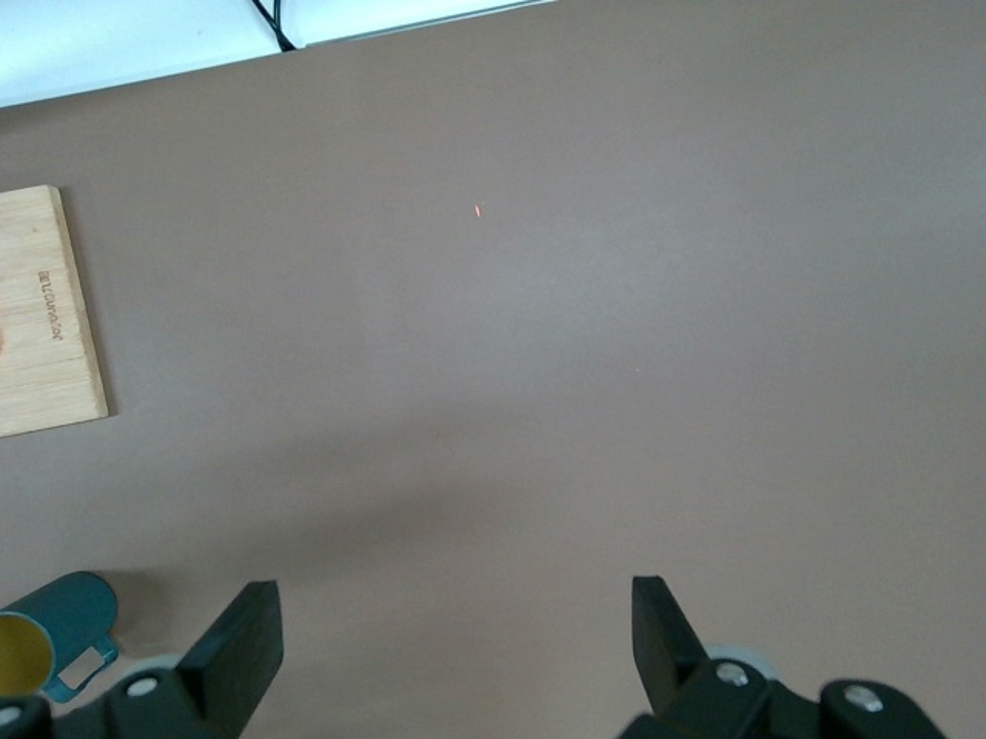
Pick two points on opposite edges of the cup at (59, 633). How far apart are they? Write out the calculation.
Physical size ≈ 12.9 cm
Endpoints: (59, 578), (59, 701)
Apparent size = 701 − 578 = 123 px
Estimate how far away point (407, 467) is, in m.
0.615
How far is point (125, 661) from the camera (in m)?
0.628
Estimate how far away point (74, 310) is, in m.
0.588
